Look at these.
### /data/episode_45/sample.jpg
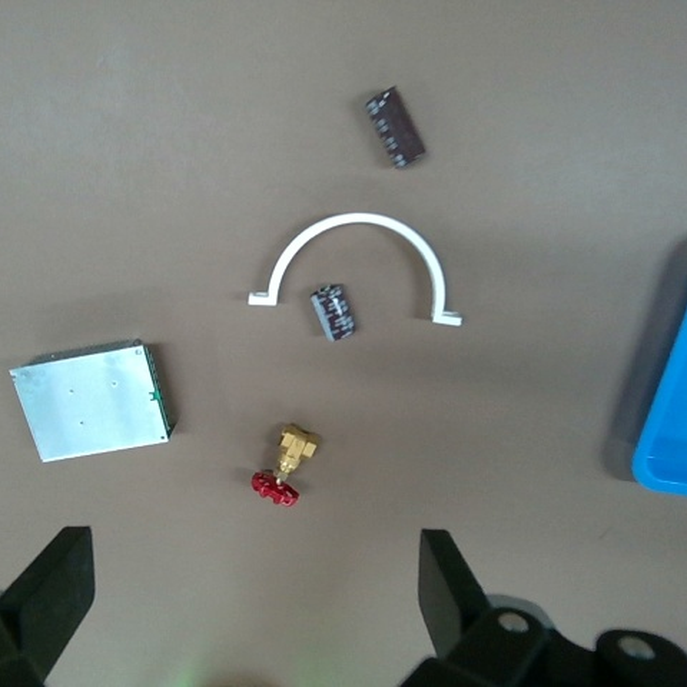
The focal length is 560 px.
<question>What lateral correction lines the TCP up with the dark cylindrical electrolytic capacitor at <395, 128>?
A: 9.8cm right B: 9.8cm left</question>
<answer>A</answer>
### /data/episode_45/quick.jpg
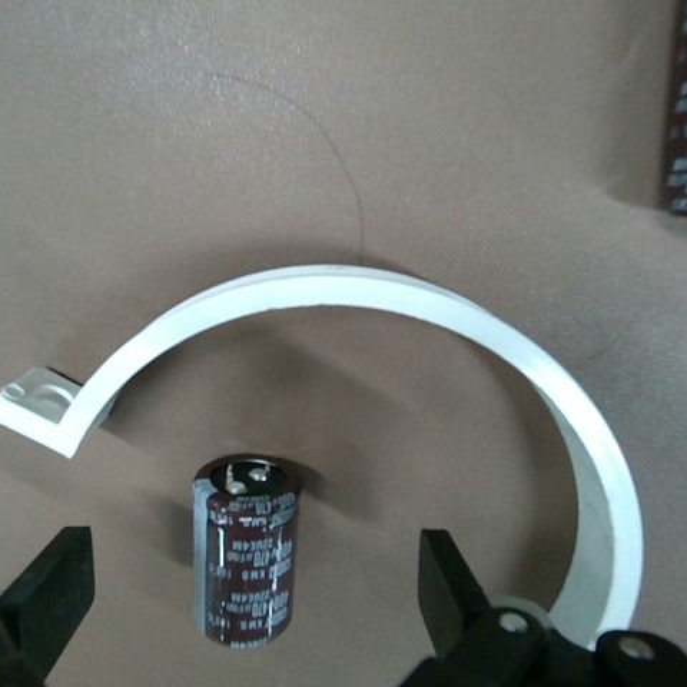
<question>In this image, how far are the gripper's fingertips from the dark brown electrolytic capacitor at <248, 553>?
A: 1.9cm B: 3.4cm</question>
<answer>A</answer>
